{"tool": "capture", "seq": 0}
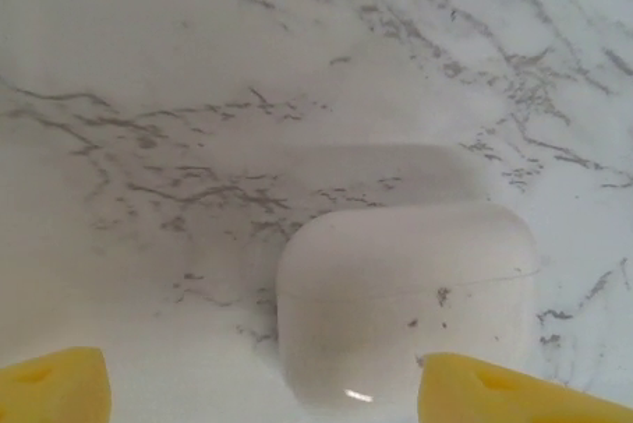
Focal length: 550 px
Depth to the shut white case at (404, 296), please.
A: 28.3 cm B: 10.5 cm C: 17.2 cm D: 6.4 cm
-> B
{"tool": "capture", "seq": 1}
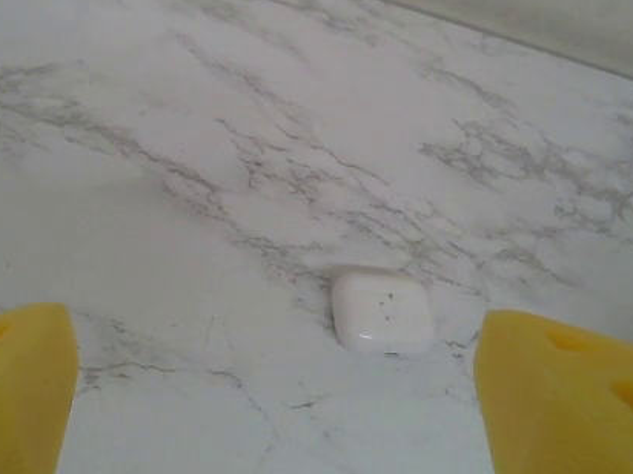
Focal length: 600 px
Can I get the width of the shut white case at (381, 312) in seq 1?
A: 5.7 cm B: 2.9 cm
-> A
